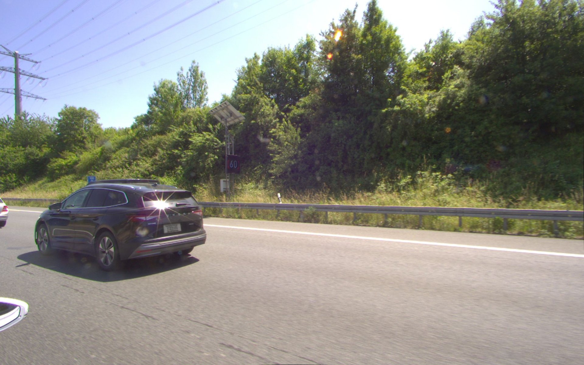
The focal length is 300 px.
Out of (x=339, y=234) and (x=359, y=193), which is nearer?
(x=339, y=234)

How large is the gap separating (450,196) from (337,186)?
608 cm

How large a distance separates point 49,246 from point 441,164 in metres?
16.7

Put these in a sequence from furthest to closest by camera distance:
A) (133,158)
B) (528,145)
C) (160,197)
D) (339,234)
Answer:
(133,158) → (528,145) → (339,234) → (160,197)

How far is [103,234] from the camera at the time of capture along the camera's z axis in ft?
19.0

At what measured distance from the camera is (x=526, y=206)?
1158cm

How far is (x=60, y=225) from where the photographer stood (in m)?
6.46

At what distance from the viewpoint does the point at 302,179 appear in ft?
63.2

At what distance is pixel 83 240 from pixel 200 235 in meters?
2.24

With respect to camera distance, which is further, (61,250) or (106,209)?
(61,250)

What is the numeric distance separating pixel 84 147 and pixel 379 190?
47.2 meters

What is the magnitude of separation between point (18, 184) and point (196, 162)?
38947mm

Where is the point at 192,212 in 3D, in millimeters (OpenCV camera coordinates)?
(-2002, 470, 6002)

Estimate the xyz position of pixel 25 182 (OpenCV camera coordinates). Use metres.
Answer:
(-40.64, -0.75, 45.43)

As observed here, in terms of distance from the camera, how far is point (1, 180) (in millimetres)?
45333

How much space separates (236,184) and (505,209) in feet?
52.2

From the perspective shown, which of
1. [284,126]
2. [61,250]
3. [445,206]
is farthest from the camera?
[284,126]

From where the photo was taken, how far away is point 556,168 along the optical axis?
13011 mm

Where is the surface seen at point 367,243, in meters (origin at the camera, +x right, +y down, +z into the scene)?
(2.11, 1.48, 8.34)

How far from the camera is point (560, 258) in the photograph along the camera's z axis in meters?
6.45

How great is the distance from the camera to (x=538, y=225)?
1014 centimetres

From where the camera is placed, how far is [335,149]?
60.1 feet
